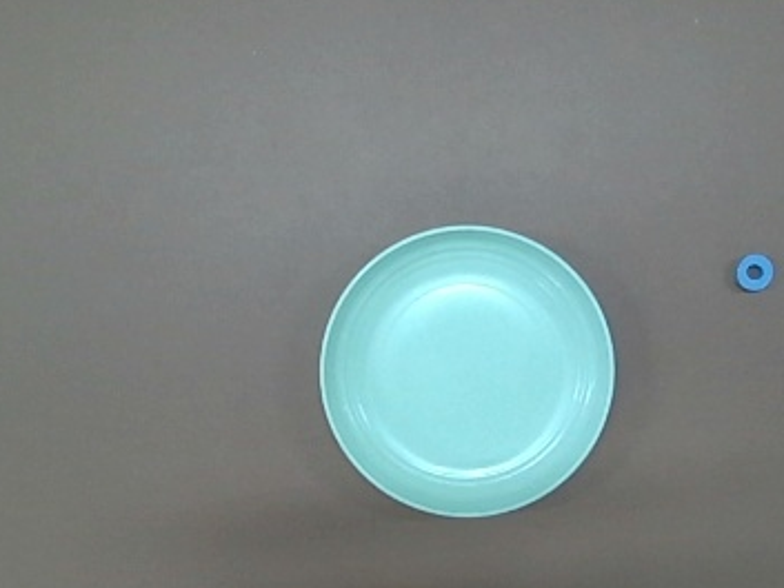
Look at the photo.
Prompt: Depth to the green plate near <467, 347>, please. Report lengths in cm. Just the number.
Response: 59.5

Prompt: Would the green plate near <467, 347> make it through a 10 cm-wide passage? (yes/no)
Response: No

